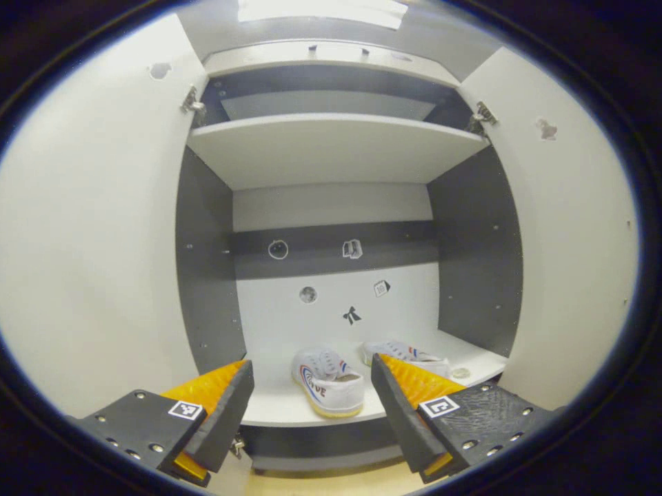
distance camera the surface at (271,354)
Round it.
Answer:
I'd say 0.48 m.
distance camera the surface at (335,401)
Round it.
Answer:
I'd say 0.22 m.
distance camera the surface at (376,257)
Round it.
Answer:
I'd say 0.54 m.
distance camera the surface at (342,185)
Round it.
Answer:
I'd say 0.54 m.
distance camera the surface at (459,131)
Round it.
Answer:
I'd say 0.31 m.
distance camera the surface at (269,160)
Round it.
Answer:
I'd say 0.38 m.
